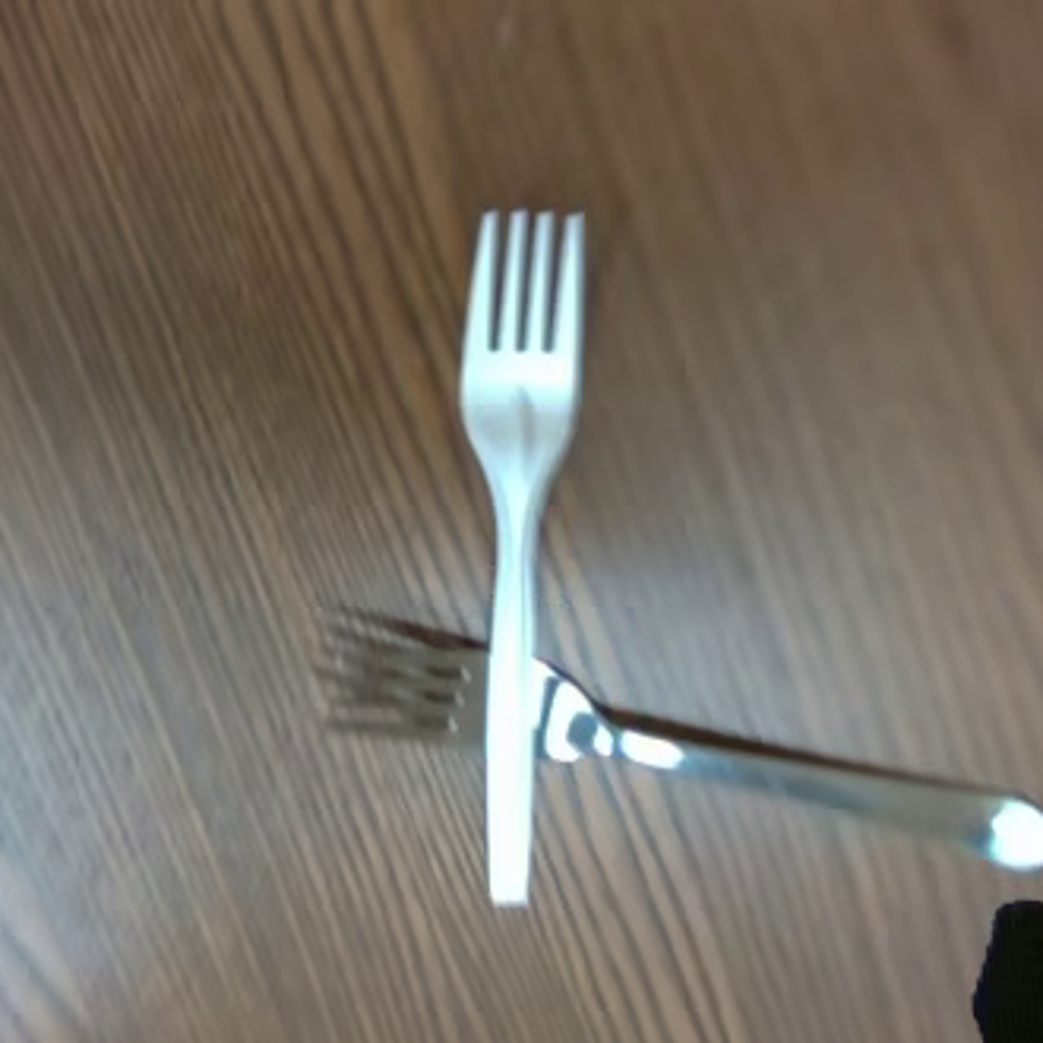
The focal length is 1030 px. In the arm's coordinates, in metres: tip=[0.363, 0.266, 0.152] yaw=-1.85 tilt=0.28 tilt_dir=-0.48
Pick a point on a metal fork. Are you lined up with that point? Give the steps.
Metal fork: at (402, 674)
Going straight down, the gripper lands at: (445, 595)
Error right in the picture ≈ -0.011 m
Error up in the picture ≈ -0.020 m
Picture right, in the arm's axes = (cos(yaw), sin(yaw)) = (cos(-1.85), sin(-1.85)) = (-0.276, -0.961)
Picture up, in the arm's axes = (-sin(yaw), cos(yaw)) = (0.961, -0.276)
Move = error right × picture right + error up × picture up = -0.011 × (-0.276, -0.961) + (-0.020) × (0.961, -0.276) = (-0.016, 0.016) m
Target = tip + move = (0.363, 0.266) + (-0.016, 0.016) = (0.347, 0.282) m
Length of the move = √((-0.016)² + 0.016²) = 0.023 m
Lined up (within 0.02 m)? 0.023 ≥ 0.02, so no
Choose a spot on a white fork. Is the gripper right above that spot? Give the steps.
White fork: at (523, 349)
Going straight down, the gripper lands at: (445, 595)
Error right in the picture ≈ 0.017 m
Error up in the picture ≈ 0.059 m
Picture right, in the arm's axes = (cos(yaw), sin(yaw)) = (cos(-1.85), sin(-1.85)) = (-0.276, -0.961)
Picture up, in the arm's axes = (-sin(yaw), cos(yaw)) = (0.961, -0.276)
Move = error right × picture right + error up × picture up = 0.017 × (-0.276, -0.961) + 0.059 × (0.961, -0.276) = (0.052, -0.033) m
Target = tip + move = (0.363, 0.266) + (0.052, -0.033) = (0.415, 0.233) m
Length of the move = √(0.052² + (-0.033)²) = 0.062 m
Lined up (within 0.02 m)? 0.062 ≥ 0.02, so no
